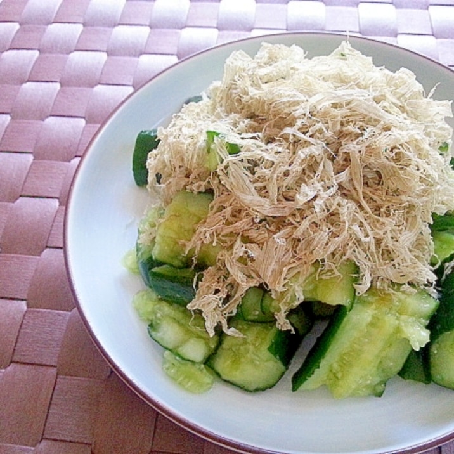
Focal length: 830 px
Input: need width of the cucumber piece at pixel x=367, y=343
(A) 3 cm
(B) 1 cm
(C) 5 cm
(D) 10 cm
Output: (A) 3 cm
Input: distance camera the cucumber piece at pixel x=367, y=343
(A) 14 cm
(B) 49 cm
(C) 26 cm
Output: (C) 26 cm
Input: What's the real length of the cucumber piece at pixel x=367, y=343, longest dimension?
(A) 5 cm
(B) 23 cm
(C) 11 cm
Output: (A) 5 cm
